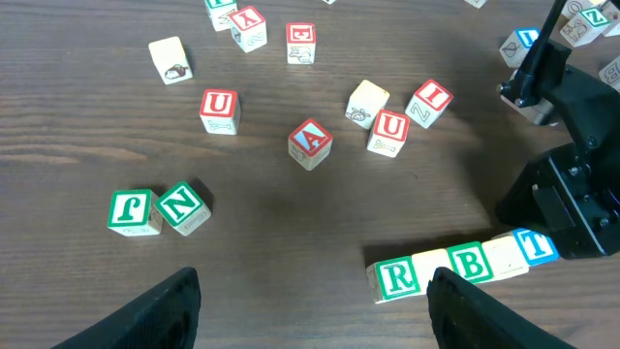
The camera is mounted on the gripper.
Switching this landscape shot to portrait by rotating it 90 degrees to the left, is the green cube located at 186,212 below or above the blue-edged block located at 537,246?
1. above 2. below
2
In a mirror-image copy of the picture, is the blue-edged block located at 537,246 farther right than the green cube located at 186,212?
1. no 2. yes
1
